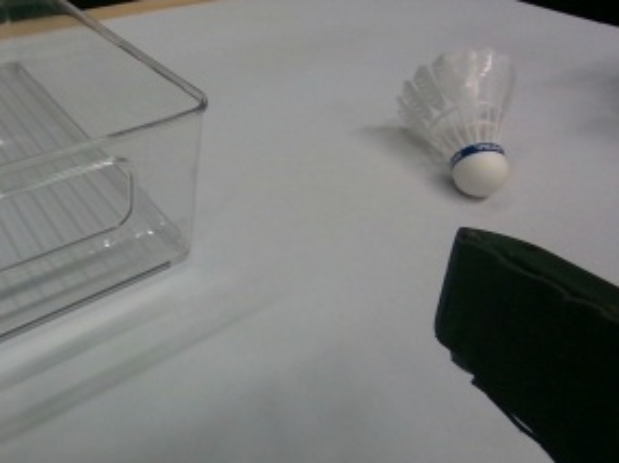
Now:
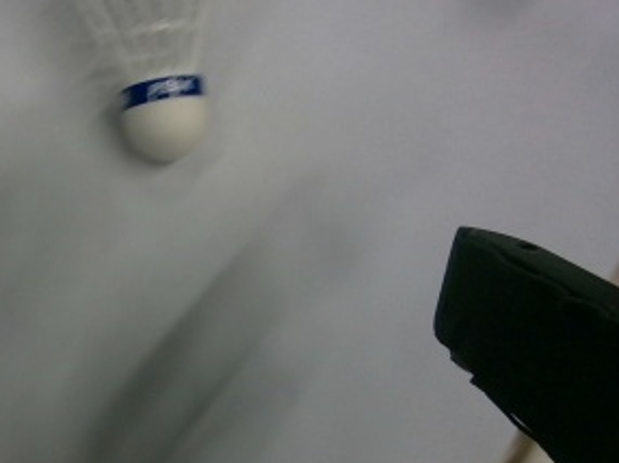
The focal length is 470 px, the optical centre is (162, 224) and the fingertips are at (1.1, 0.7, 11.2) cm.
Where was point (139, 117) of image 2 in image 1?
[467, 162]
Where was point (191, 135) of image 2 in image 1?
[500, 178]
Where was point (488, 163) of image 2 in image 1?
out of view
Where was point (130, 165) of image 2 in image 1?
[456, 200]
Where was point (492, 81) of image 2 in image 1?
out of view
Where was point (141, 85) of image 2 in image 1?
[462, 150]
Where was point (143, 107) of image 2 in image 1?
[470, 156]
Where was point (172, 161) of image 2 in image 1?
[486, 197]
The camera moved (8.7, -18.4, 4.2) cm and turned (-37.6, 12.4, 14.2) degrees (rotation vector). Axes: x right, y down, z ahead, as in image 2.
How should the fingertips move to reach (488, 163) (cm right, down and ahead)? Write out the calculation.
In image 1: out of view, so can't triangulate
Estimated depth ~ 16.9 cm
Right of the camera = (x - centre x) * depth / focal length = (488 - 162) * 16.9 / 470 = 11.7 cm
Down from the camera = (y - centre y) * depth / focal length = (163 - 224) * 16.9 / 470 = -2.2 cm
From the fingertips = (right, down, depth) - fingertips = (11.7, -2.2, 16.9) - (1.1, 0.7, 11.2) = (10.6, -2.9, 5.7) cm
Would the fingertips close on that exact spot? no
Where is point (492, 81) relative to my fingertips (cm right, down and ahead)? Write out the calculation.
In image 1: out of view, so can't triangulate
Estimated depth ~ 17.6 cm
Right of the camera = (x - centre x) * depth / focal length = (492 - 162) * 17.6 / 470 = 12.4 cm
Down from the camera = (y - centre y) * depth / focal length = (81 - 224) * 17.6 / 470 = -5.4 cm
From the fingertips = (right, down, depth) - fingertips = (12.4, -5.4, 17.6) - (1.1, 0.7, 11.2) = (11.3, -6.1, 6.4) cm
Would the fingertips close on that exact spot? no
